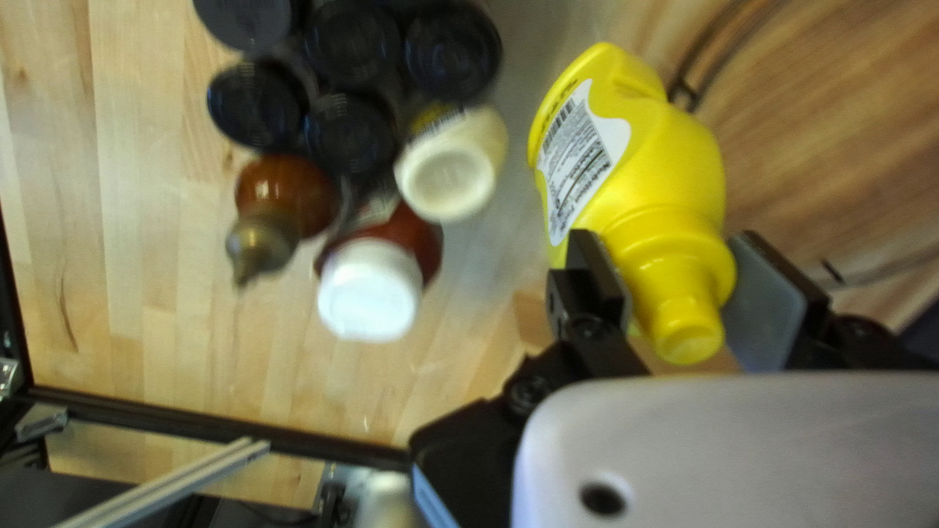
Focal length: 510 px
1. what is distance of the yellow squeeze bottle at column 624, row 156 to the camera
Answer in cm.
15.9
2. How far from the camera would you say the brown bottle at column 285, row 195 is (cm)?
25.3
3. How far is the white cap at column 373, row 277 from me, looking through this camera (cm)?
24.9
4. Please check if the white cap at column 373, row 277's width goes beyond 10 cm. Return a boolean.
false
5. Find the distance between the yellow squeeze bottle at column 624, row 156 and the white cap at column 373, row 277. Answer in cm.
13.6
